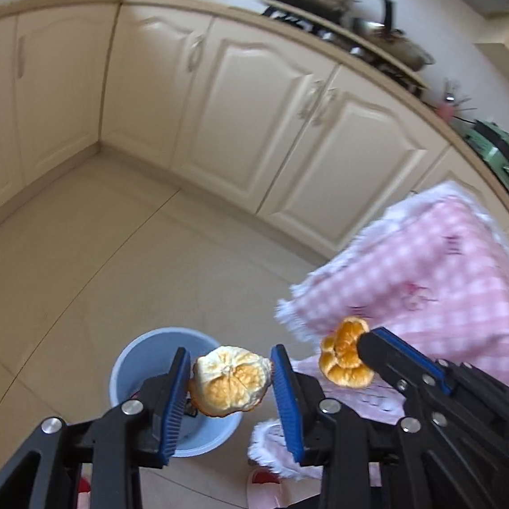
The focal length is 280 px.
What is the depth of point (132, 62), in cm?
72.7
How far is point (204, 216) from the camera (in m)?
1.09
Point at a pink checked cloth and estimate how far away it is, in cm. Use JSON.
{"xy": [441, 277], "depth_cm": 22.1}
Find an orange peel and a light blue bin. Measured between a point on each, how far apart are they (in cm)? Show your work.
Orange peel: at (231, 382), depth ≈ 11.1 cm
Light blue bin: at (137, 367), depth ≈ 53.6 cm
Offset in the image plane ≈ 23.2 cm
Depth offset = 53.6 - 11.1 = 42.5 cm
Straight-line distance = √(offset in the image plane² + depth offset²) = √(23.2² + 42.5²) = 48.4 cm
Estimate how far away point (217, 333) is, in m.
0.83
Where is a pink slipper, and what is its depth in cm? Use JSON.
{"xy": [262, 492], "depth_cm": 56.2}
